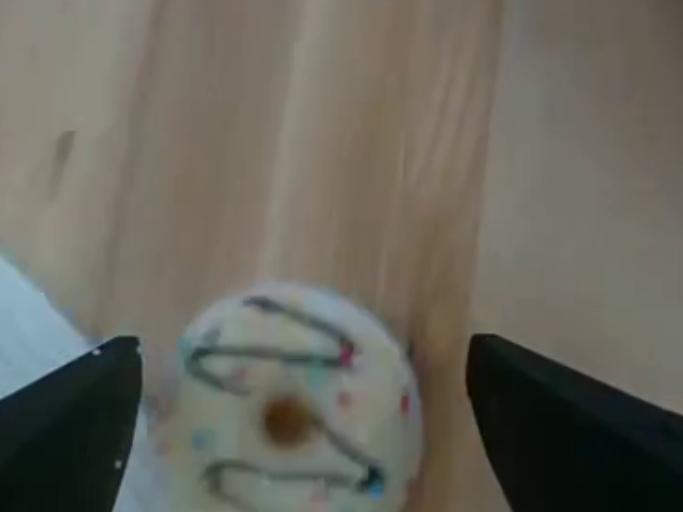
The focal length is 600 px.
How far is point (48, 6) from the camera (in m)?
0.14
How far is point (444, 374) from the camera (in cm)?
11.4
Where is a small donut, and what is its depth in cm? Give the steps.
Location: (289, 430)
Opposite edges: (166, 467), (414, 384)
Span in pixels = √((414 − 166)² + (467 − 384)²) = 262 px
Real span ≈ 4.5 cm
Distance = focal length × real span ÷ span in pixels = 600 × 4.5 ÷ 262 = 10.3 cm
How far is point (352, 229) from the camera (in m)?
0.12
